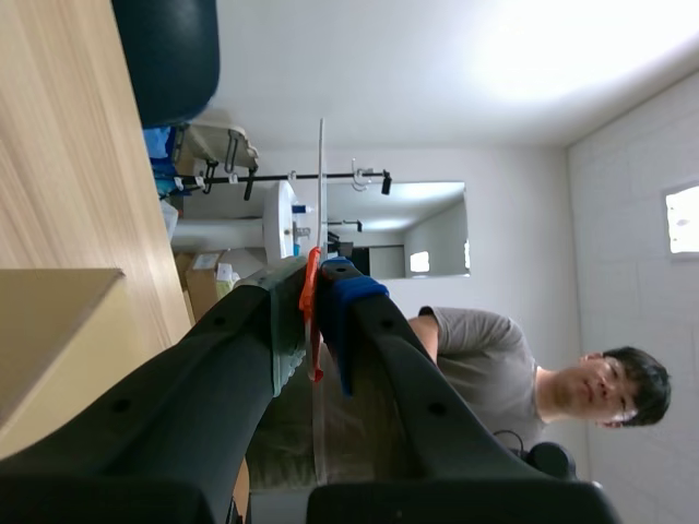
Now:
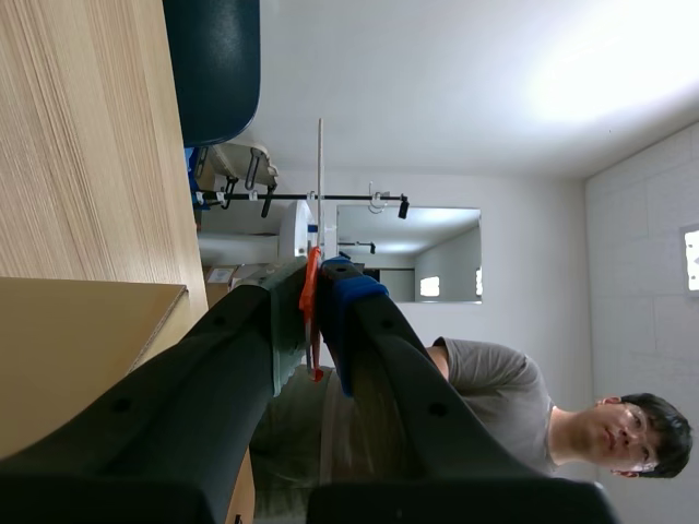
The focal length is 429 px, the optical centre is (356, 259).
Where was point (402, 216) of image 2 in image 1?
[385, 192]
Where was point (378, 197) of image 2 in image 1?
[360, 173]
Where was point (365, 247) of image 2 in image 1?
[352, 225]
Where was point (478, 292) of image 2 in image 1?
[467, 264]
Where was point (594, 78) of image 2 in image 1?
[573, 41]
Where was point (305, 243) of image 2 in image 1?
[290, 225]
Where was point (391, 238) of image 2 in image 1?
[377, 215]
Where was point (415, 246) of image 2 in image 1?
[402, 222]
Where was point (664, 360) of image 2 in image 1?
[649, 323]
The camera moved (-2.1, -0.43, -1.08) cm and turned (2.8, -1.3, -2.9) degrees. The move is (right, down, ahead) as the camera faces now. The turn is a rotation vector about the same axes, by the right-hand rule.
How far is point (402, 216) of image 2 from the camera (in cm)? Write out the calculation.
Same point in image 1: (385, 192)
Lens distortion: small
With the camera's turn undone = (385, 192) rotated by (-2.8, 1.3, 2.9) degrees = (397, 215)
Disparity in x = 397 - 402 = -5 px, too small to triangulate
Depth: about 186.2 cm
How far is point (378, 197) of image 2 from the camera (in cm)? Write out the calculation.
Same point in image 1: (360, 173)
Lens distortion: small
With the camera's turn undone = (360, 173) rotated by (-2.8, 1.3, 2.9) degrees = (373, 195)
Disparity in x = 373 - 378 = -5 px, too small to triangulate
Depth: about 184.5 cm
